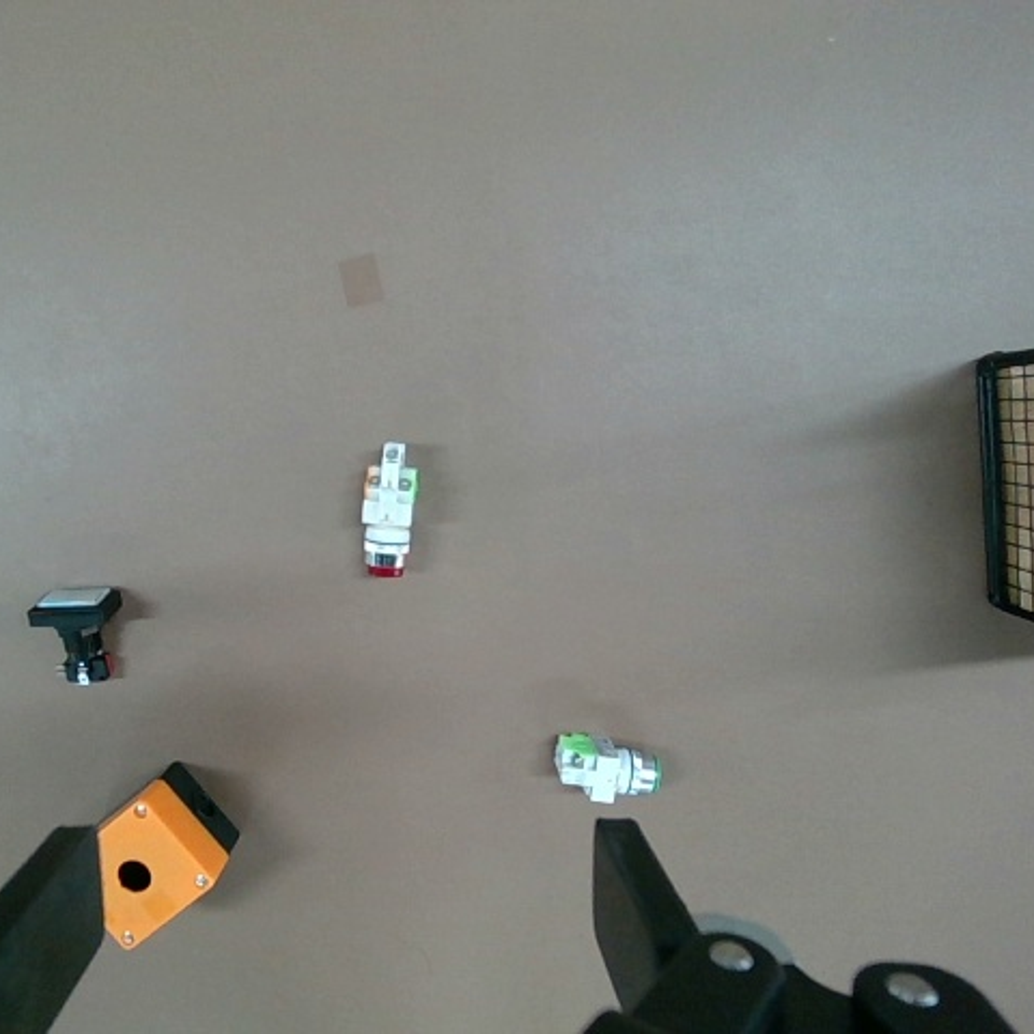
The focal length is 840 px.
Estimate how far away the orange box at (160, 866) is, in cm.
51.7
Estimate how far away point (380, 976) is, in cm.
58.3
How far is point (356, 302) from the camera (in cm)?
52.3
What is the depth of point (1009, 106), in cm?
48.3
